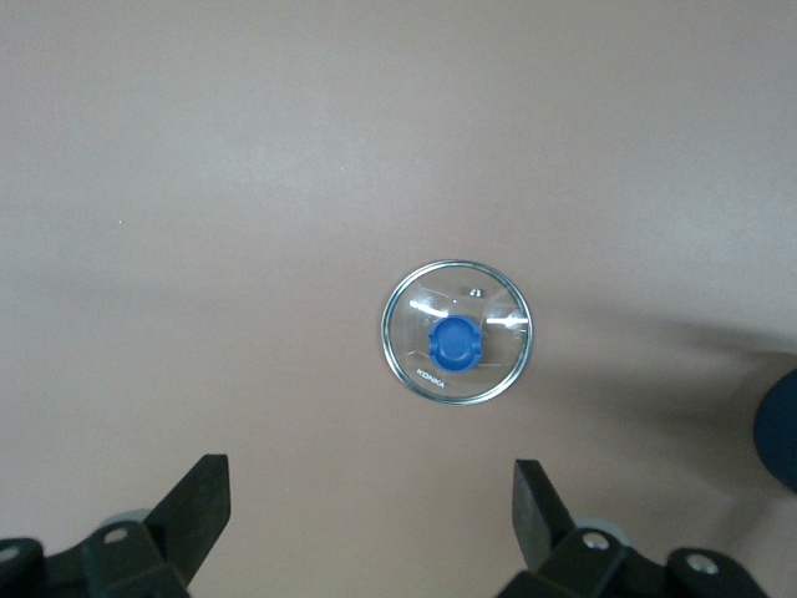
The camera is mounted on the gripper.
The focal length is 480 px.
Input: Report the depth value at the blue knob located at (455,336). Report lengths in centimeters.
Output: 51.4
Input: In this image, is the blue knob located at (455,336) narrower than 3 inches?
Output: yep
